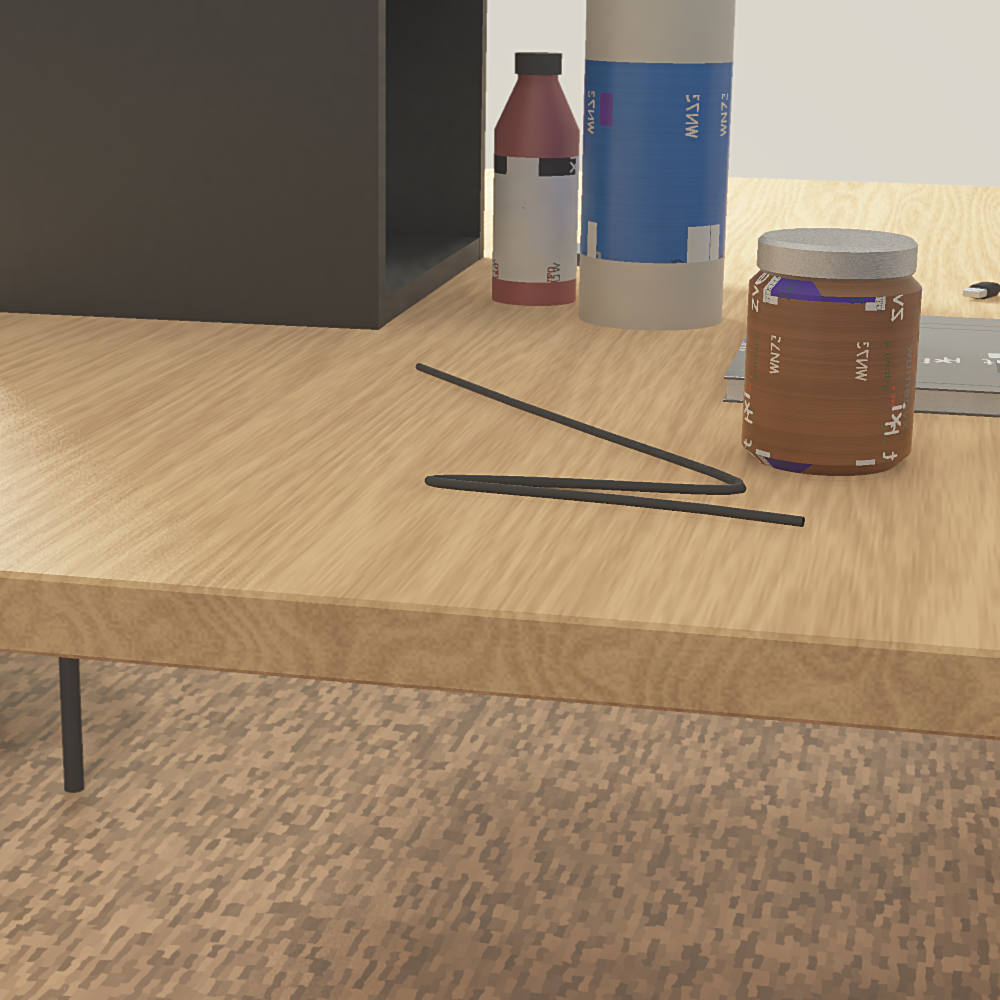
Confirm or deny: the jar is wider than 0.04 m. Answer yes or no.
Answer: yes
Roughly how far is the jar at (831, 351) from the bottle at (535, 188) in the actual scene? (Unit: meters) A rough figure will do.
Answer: approximately 0.5 m
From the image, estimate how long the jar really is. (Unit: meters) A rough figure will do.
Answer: approximately 0.1 m
